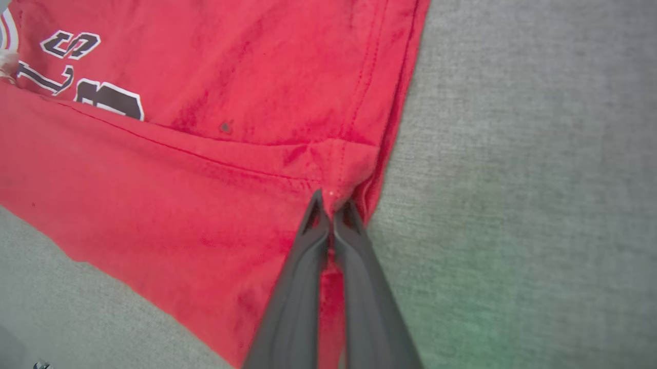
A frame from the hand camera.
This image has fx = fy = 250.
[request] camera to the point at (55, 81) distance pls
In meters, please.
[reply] 0.182 meters
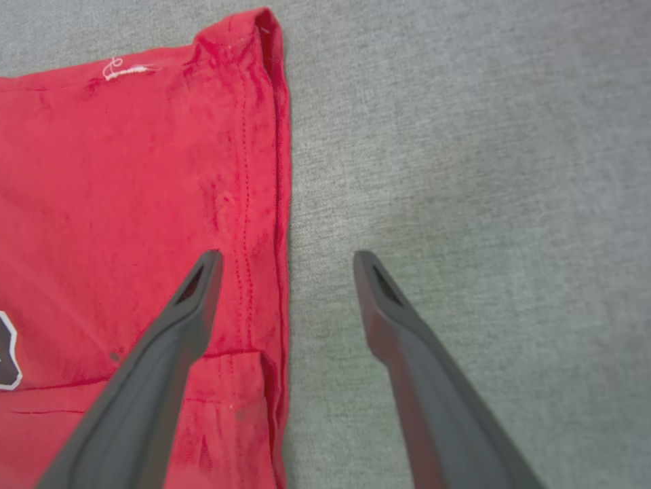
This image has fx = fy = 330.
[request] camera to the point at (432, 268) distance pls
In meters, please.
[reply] 0.132 meters
